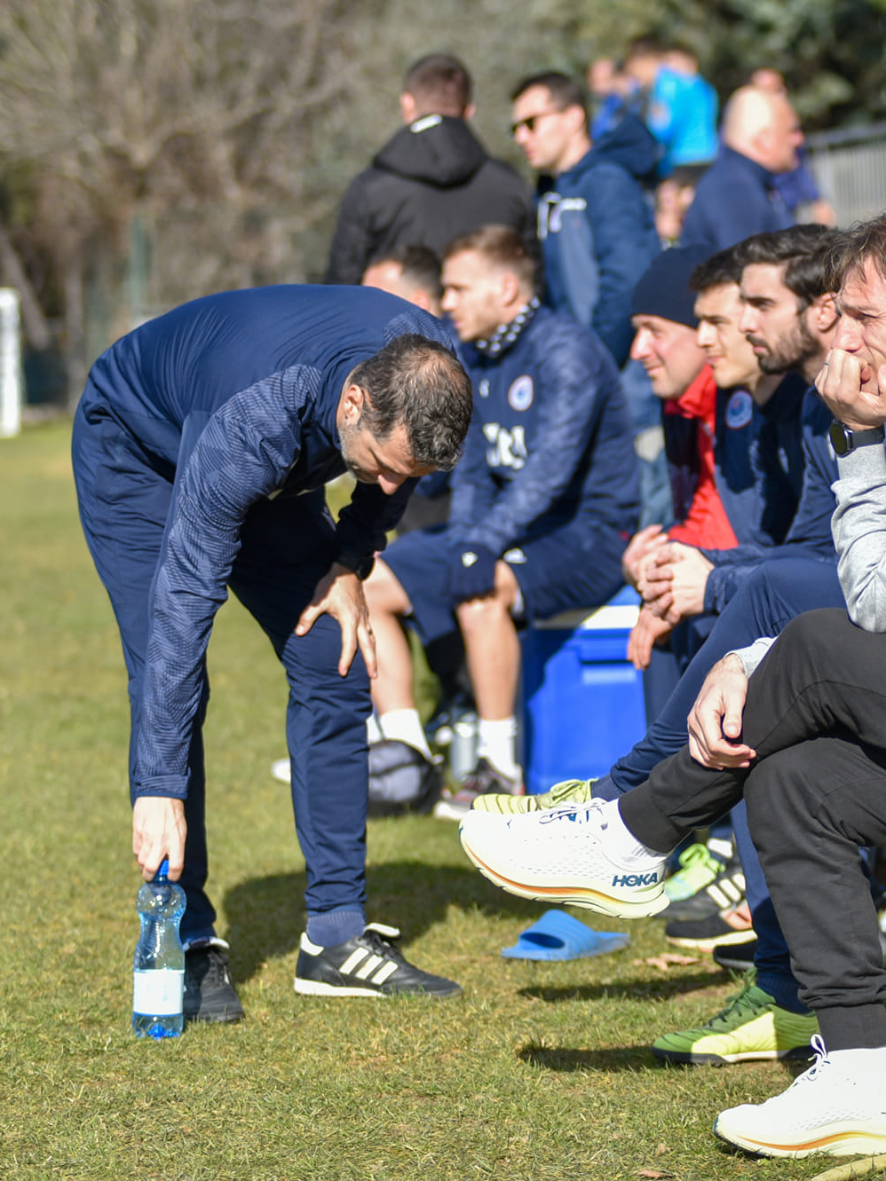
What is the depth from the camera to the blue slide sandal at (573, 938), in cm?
894.5
